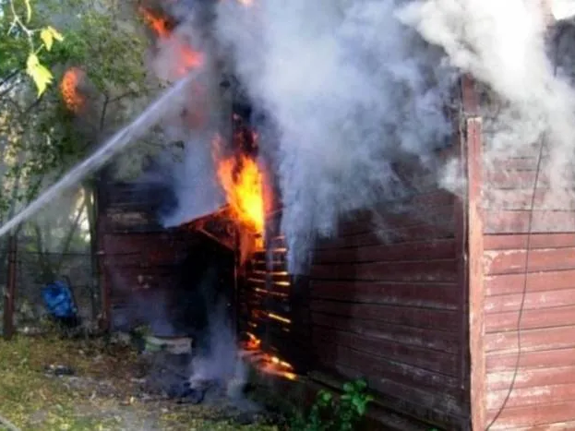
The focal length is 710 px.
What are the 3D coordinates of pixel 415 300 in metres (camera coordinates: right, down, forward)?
(1.21, 0.80, 6.68)

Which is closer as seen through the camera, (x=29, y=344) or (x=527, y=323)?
(x=527, y=323)

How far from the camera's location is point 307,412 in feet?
29.2

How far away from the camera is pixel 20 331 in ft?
44.6

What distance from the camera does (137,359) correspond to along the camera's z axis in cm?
1301

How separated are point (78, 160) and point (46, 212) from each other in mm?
4639

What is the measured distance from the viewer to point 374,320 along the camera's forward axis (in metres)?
7.49

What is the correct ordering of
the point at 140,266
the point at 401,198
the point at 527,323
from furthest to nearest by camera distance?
1. the point at 140,266
2. the point at 401,198
3. the point at 527,323

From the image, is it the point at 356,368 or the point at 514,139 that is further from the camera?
the point at 356,368

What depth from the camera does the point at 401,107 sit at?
6.86m

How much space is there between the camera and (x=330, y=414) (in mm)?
8284

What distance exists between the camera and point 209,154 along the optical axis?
558 inches

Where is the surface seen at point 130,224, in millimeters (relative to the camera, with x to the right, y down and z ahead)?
(-3340, 197, 14996)

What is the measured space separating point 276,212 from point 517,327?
204 inches

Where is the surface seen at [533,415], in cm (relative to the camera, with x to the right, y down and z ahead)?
(202, 165, 582)

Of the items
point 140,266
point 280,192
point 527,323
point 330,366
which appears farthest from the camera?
point 140,266

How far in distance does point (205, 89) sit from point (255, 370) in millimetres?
6033

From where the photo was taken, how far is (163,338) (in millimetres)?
13197

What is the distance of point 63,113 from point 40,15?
11.6 feet

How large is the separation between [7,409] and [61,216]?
11.5 m

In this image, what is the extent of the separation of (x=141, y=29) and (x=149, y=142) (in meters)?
2.31

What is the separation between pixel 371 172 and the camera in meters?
7.51

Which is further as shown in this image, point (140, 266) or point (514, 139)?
point (140, 266)
